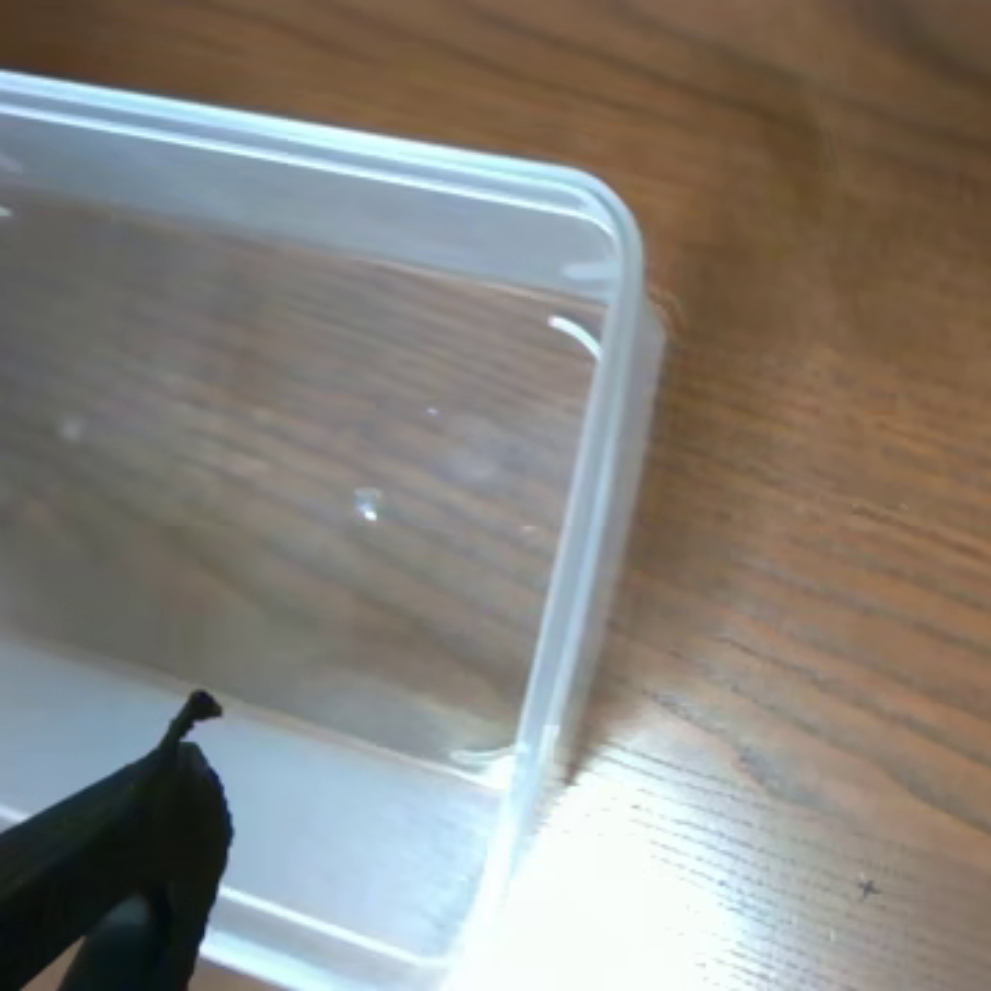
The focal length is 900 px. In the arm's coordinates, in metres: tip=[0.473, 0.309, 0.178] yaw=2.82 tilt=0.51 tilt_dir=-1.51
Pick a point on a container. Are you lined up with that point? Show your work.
Container: at (208, 364)
Spot straight below the gripper: (761, 630)
Offset right in the picture: about -0.190 m
Offset up in the picture: about 0.087 m
Picture right, in the arm's axes = (cos(yaw), sin(yaw)) = (cos(2.82), sin(2.82)) = (-0.949, 0.316)
Picture up, in the arm's axes = (-sin(yaw), cos(yaw)) = (-0.316, -0.949)
Move = offset right * picture right + offset up * picture up = -0.190 * (-0.949, 0.316) + 0.087 * (-0.316, -0.949) = (0.153, -0.143) m
Goal = tip + move = (0.473, 0.309) + (0.153, -0.143) = (0.626, 0.166) m
Distance to move = sqrt(0.153^2 + (-0.143)^2) = 0.209 m
Lined up (within 0.02 m)? 0.209 >= 0.02, so no
